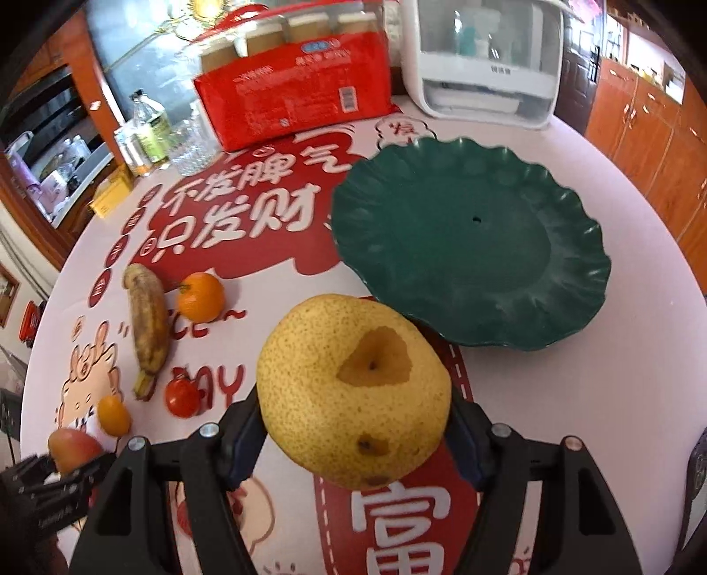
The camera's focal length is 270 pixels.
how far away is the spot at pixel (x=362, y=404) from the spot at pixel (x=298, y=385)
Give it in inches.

About 0.7 inches

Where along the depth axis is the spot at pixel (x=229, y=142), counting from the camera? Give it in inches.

About 13.3 inches

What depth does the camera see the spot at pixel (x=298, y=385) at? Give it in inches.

About 2.9 inches

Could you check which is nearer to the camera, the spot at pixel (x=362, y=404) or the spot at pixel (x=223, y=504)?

The spot at pixel (x=223, y=504)

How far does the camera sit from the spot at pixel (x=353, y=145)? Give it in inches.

About 12.1 inches

